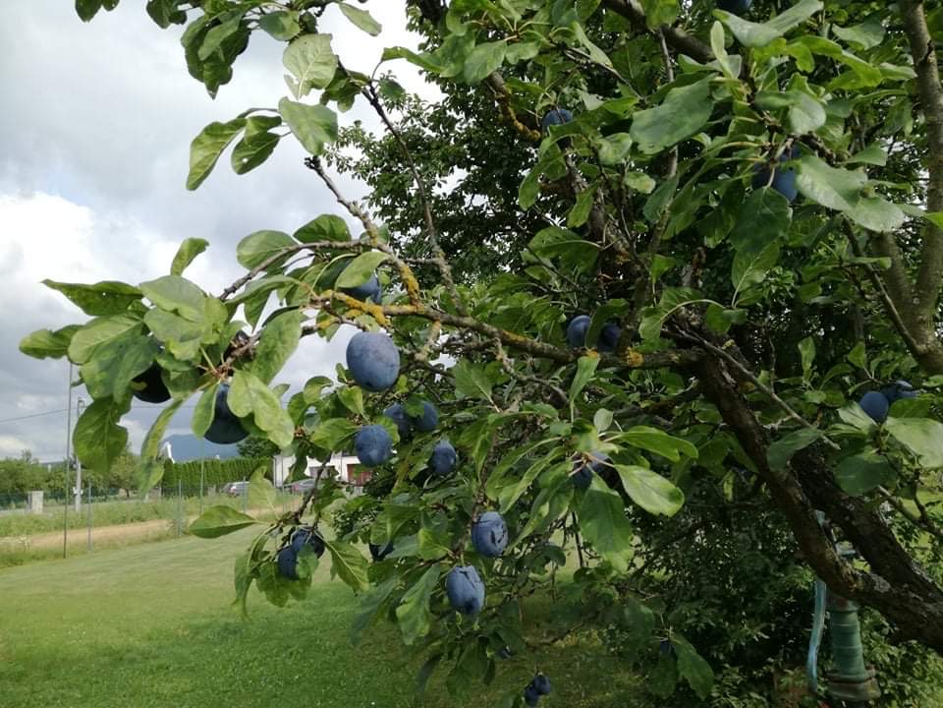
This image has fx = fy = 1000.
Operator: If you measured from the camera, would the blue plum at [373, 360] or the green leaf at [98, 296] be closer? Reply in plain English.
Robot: The green leaf is in front.
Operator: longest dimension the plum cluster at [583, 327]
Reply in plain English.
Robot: I'd say 56 mm.
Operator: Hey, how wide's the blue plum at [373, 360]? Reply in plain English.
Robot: Something like 39 mm.
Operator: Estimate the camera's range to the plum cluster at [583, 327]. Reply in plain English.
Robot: Depth: 1078 mm.
